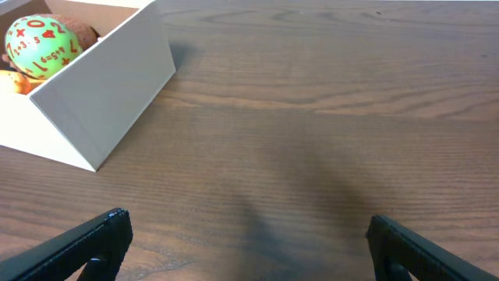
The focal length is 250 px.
<question>how far to strafe and how far to raise or lower to aim at the green ball-like toy
Use a full sentence.</question>
<answer>For the TCP to aim directly at the green ball-like toy, the required in-plane correction is 20.5 cm to the left and 5.2 cm up.</answer>
<question>Moving forward 30 cm along where it's aimed, does the hand stay short of the green ball-like toy? (Y/N)</question>
<answer>N</answer>
